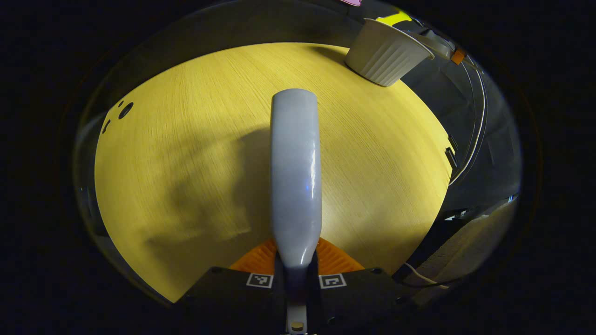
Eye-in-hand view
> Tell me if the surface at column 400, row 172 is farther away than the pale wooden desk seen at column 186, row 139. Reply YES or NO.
YES.
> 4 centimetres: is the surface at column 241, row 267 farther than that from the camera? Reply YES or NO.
YES.
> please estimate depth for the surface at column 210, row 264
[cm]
About 12.3 centimetres.
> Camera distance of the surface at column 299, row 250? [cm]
It's 9.3 centimetres away.
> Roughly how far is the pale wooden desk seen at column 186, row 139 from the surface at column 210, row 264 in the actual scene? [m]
That's roughly 0.188 metres.
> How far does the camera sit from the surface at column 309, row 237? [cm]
Roughly 9.5 centimetres.
